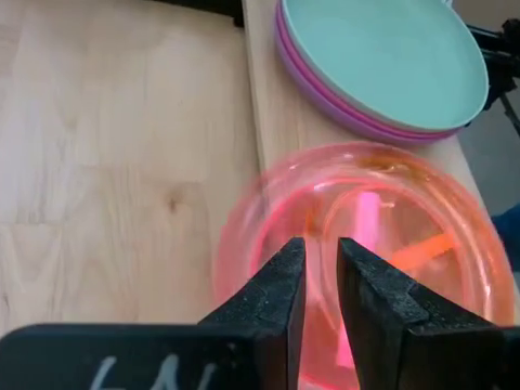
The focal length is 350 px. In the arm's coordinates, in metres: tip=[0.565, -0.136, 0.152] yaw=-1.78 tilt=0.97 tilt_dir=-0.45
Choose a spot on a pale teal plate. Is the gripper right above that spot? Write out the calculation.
Pale teal plate: pixel (375, 54)
Spot straight below the gripper: (231, 345)
Gap right in the image ~ 0.083 m
Gap up in the image ~ 0.223 m
Image right, in the arm's axes = (cos(yaw), sin(yaw)) = (cos(-1.78), sin(-1.78)) = (-0.208, -0.978)
Image up, in the arm's axes = (-sin(yaw), cos(yaw)) = (0.978, -0.208)
Move = gap right * image right + gap up * image up = 0.083 * (-0.208, -0.978) + 0.223 * (0.978, -0.208) = (0.201, -0.128) m
New position = tip + move = (0.565, -0.136) + (0.201, -0.128) = (0.766, -0.264) m
Distance to move = sqrt(0.201**2 + (-0.128)**2) = 0.238 m
Lined up (within 0.02 m)? 0.238 >= 0.02, so no
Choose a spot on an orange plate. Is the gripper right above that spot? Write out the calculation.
Orange plate: pixel (429, 249)
Spot straight below the gripper: (231, 345)
Gap right in the image ~ 0.123 m
Gap up in the image ~ 0.062 m
Image right, in the arm's axes = (cos(yaw), sin(yaw)) = (cos(-1.78), sin(-1.78)) = (-0.208, -0.978)
Image up, in the arm's axes = (-sin(yaw), cos(yaw)) = (0.978, -0.208)
Move = gap right * image right + gap up * image up = 0.123 * (-0.208, -0.978) + 0.062 * (0.978, -0.208) = (0.035, -0.133) m
New position = tip + move = (0.565, -0.136) + (0.035, -0.133) = (0.600, -0.269) m
Distance to move = sqrt(0.035**2 + (-0.133)**2) = 0.138 m
Lined up (within 0.02 m)? 0.138 >= 0.02, so no
